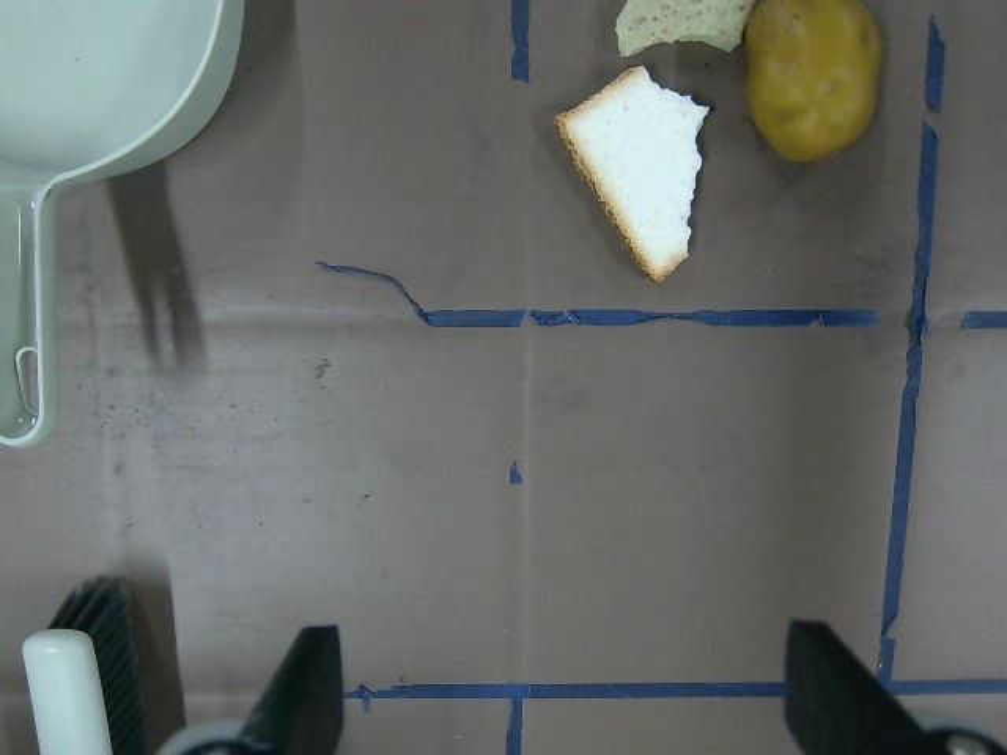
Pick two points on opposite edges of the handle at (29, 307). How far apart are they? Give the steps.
Actual span ≈ 12.7 cm
Opposite edges: (29, 187), (29, 445)
Span in pixels = 445 − 187 = 258 px
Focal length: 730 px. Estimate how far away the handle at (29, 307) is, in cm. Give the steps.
Depth = focal length × actual span ÷ span in pixels = 730 × 12.7 ÷ 258 = 35.9 cm
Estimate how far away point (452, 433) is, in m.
0.45
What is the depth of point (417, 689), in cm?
47.1
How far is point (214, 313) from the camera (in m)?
0.43
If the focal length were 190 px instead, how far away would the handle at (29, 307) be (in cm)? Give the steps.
Depth = focal length × actual span ÷ span in pixels = 190 × 12.7 ÷ 258 = 9.4 cm
